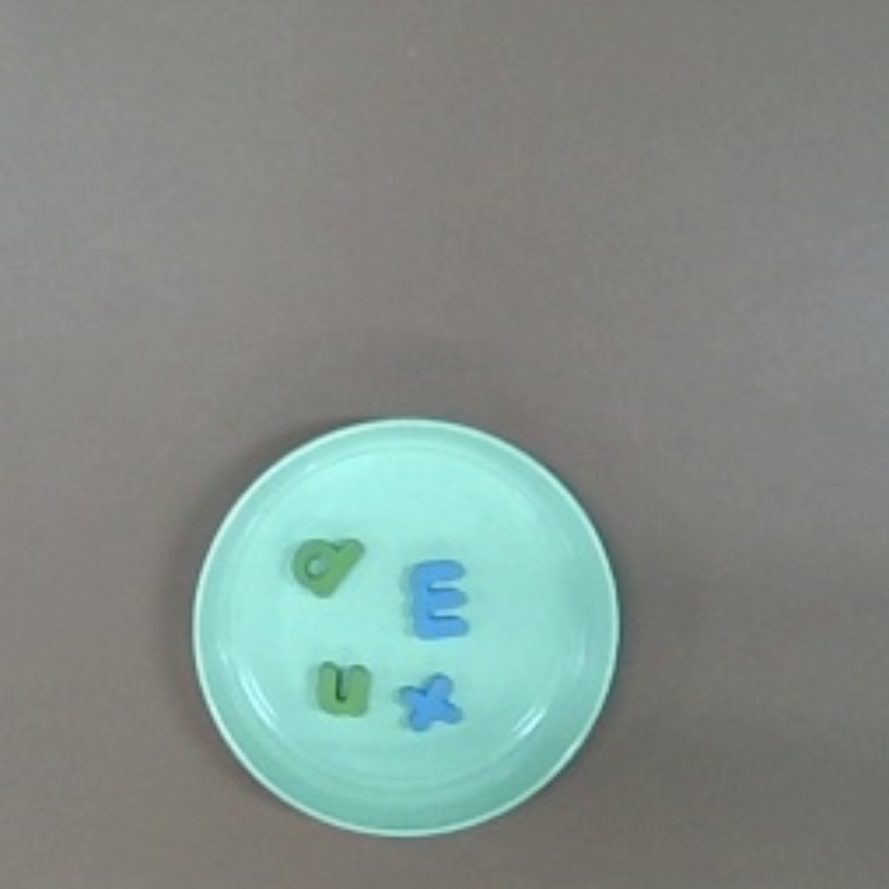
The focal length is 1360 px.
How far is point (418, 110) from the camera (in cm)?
64.1
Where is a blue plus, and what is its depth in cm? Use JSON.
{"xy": [432, 705], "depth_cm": 66.0}
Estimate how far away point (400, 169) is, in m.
0.64
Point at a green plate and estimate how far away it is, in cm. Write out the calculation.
Position in the image: (407, 617)
Endpoints: (194, 628), (617, 628)
Size in pixels = 617 - 194 = 423 px
True size ≈ 20.0 cm
Depth = focal length · true size / size in pixels = 1360 · 20.0 / 423 = 64.3 cm
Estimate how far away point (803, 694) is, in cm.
67.3
